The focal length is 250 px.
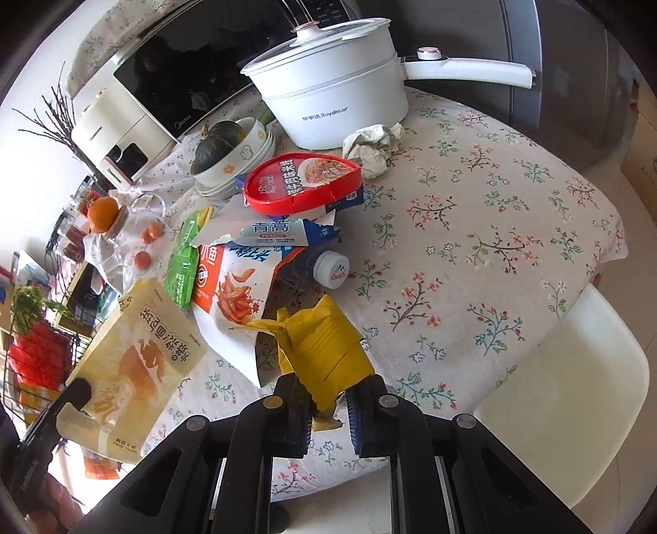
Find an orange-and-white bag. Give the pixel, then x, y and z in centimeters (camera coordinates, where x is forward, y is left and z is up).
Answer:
(233,287), at (21.3, 8.5, 0.1)

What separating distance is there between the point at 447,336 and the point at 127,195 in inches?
28.88

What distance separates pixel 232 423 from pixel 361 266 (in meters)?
0.203

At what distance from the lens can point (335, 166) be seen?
23.9cm

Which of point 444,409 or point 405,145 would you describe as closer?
point 444,409

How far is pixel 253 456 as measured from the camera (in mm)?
52

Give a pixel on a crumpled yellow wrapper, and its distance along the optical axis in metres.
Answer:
(324, 349), 0.080 metres

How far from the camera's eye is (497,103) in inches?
12.65

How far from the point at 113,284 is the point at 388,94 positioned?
88.0 centimetres

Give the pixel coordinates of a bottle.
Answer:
(328, 267)

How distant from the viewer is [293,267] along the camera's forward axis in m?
0.216

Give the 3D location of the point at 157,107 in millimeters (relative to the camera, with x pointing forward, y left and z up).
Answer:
(311, 341, 357)

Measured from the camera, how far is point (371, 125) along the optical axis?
11.50 inches

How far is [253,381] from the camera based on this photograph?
23.8 centimetres

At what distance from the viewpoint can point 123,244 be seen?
395mm

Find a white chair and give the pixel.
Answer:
[566, 403]

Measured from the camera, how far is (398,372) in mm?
196

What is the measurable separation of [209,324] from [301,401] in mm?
204

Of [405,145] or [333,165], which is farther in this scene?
[405,145]

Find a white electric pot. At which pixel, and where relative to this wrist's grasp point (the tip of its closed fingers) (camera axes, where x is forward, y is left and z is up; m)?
[332, 95], offset (0.118, -0.002, 0.279)

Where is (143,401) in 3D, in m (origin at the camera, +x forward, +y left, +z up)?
(0.147, 0.150, -0.090)

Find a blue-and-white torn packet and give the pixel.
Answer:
(279, 231)

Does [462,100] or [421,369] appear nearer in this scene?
[421,369]
